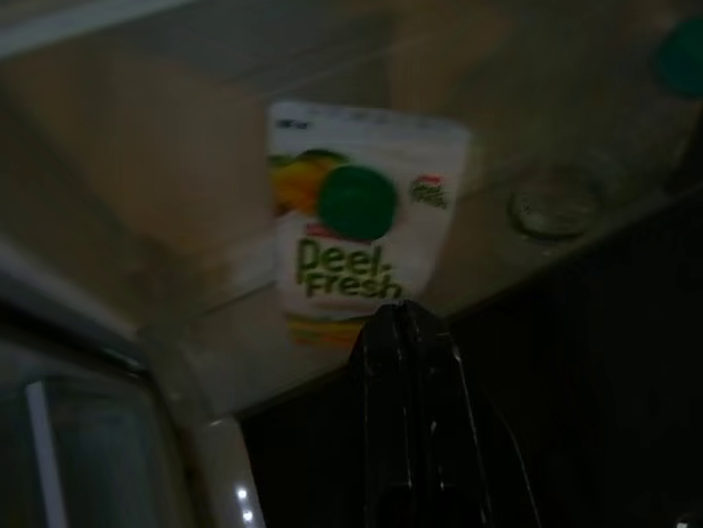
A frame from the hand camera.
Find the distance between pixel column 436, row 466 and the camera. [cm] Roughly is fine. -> approx. 7 centimeters
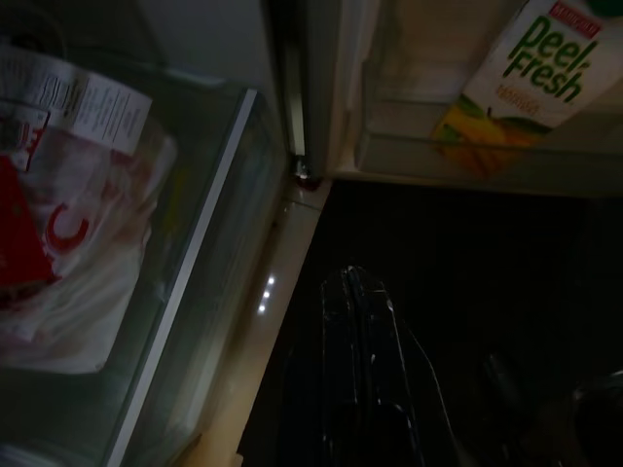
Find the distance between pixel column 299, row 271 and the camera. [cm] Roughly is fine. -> approx. 80 centimeters
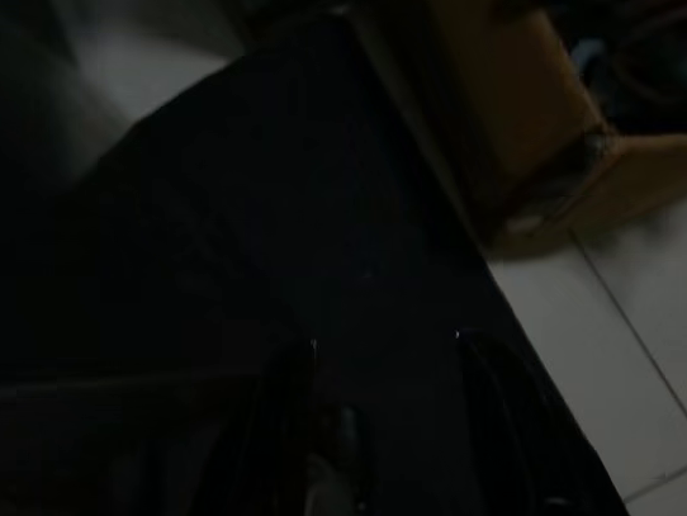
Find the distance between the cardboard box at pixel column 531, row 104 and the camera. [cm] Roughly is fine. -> approx. 37 centimeters
